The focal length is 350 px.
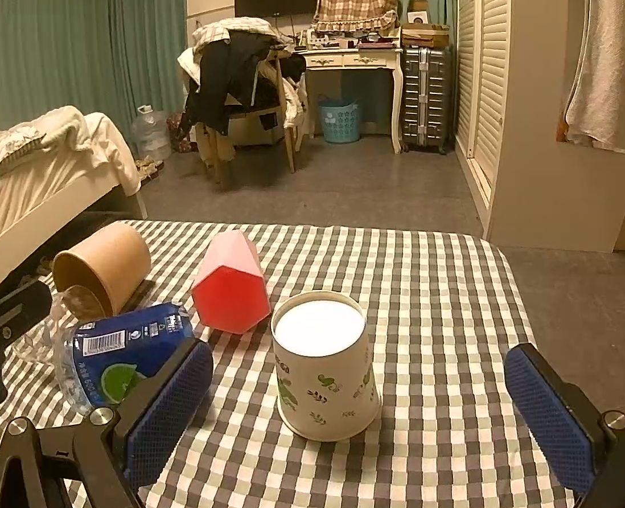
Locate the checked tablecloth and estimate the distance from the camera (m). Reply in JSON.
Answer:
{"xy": [418, 486], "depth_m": 0.174}

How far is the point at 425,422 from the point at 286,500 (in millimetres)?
106

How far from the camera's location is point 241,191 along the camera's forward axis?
1914 millimetres

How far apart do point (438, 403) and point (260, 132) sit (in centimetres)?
246.0

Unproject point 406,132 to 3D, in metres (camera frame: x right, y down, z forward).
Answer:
(0.617, -0.815, 2.206)

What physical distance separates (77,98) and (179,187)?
68.21 inches

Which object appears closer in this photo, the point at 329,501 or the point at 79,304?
the point at 329,501

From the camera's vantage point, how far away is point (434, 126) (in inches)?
82.95

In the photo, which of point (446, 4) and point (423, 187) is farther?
point (446, 4)

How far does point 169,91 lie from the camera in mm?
2982

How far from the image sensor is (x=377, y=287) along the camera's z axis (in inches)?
13.32

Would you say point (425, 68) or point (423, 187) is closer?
point (423, 187)

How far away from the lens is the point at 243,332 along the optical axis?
11.83 inches

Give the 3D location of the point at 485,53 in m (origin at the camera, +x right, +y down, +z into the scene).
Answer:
(0.843, -1.018, 1.404)

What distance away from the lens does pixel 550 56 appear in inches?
31.76

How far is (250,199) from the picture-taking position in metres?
1.808

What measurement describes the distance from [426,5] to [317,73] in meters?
0.992

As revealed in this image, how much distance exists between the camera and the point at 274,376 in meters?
0.261

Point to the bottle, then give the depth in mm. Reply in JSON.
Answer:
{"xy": [122, 355], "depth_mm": 206}
